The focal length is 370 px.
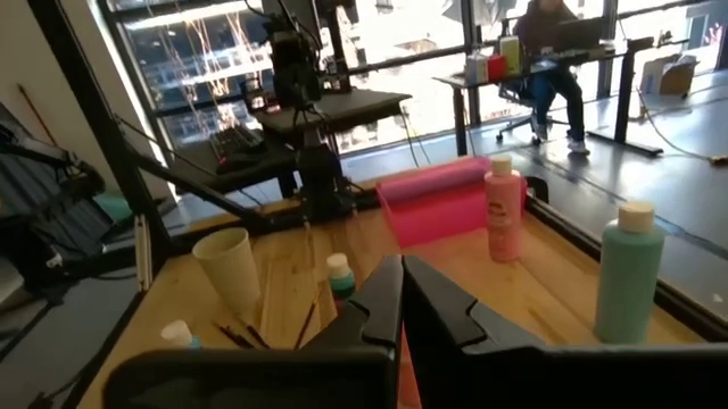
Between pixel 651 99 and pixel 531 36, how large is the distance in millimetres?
1834

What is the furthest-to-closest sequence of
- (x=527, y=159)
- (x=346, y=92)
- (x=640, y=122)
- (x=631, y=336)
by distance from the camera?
1. (x=640, y=122)
2. (x=527, y=159)
3. (x=346, y=92)
4. (x=631, y=336)

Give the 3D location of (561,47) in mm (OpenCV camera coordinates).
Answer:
(1265, -1050, 2449)

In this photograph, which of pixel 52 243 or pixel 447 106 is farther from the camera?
pixel 447 106

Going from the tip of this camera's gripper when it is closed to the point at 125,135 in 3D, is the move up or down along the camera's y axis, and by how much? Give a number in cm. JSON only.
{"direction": "up", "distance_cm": 14.5}

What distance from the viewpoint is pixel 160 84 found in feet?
10.68

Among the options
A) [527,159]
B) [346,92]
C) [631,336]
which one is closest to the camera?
[631,336]

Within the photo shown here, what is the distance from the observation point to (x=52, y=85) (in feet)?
9.33

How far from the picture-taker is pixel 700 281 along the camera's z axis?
1562 millimetres

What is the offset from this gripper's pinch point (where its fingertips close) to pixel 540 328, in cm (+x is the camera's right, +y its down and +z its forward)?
(19.1, 12.9, 33.0)

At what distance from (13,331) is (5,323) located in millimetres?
156

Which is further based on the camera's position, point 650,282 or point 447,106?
point 447,106

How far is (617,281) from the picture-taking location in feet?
1.19

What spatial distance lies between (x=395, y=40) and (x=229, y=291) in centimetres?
333.0

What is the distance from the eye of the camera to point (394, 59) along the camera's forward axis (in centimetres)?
346.1

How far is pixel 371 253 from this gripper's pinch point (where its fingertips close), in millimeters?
546

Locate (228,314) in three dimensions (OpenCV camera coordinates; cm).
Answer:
(-22.1, 16.9, 56.9)

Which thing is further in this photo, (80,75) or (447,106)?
(447,106)

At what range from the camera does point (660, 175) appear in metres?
2.37

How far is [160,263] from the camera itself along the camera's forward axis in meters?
0.75

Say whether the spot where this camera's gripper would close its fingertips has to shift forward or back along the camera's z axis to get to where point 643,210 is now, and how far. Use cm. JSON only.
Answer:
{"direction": "forward", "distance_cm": 22.8}

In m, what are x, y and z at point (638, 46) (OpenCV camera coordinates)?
(1.708, -1.016, 2.348)

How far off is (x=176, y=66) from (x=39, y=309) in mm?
2120

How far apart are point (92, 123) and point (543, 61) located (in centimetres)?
243.5

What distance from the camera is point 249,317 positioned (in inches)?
21.85

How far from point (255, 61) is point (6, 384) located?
271.8 centimetres

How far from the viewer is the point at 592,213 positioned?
2.12 meters
